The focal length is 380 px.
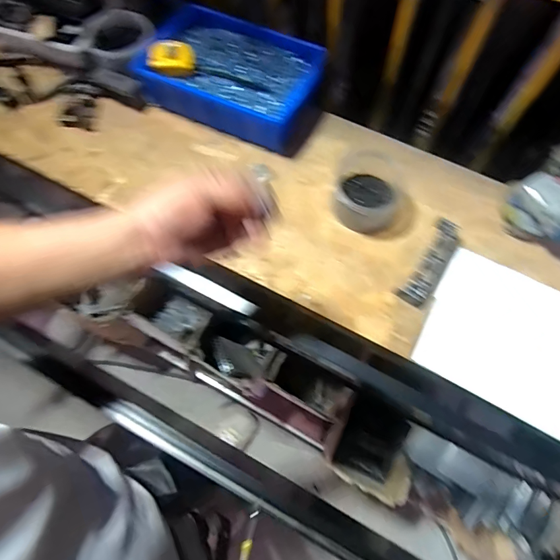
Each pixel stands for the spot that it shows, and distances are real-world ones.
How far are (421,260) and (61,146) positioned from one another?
0.691 m

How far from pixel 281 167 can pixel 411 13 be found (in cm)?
39.3

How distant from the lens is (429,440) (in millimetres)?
903

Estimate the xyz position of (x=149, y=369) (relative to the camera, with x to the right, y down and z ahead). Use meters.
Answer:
(-0.501, 0.341, 1.514)

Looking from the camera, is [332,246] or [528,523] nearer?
[332,246]

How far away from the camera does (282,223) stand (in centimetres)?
64.9

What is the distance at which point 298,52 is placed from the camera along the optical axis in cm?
70.9

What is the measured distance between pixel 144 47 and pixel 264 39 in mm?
227

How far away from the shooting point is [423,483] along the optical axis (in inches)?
35.66

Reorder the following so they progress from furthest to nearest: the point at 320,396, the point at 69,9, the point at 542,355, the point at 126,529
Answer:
1. the point at 320,396
2. the point at 69,9
3. the point at 542,355
4. the point at 126,529

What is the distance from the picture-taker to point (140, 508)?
41.2 cm

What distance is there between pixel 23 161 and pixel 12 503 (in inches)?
25.24

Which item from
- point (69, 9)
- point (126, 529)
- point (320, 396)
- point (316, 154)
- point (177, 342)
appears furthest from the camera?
point (320, 396)

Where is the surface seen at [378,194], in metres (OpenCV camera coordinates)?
(0.175, -0.151, 0.651)

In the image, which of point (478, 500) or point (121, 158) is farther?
point (478, 500)

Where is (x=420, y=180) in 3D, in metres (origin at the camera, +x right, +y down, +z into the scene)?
(0.253, -0.180, 0.657)

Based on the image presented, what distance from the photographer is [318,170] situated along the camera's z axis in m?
0.673

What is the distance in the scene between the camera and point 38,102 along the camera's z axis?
0.761 metres

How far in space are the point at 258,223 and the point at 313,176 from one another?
1.149 feet

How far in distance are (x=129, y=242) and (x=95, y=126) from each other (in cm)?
53.8

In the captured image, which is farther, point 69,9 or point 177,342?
point 177,342

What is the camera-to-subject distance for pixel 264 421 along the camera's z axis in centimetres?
142.8

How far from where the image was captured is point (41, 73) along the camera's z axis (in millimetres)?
805
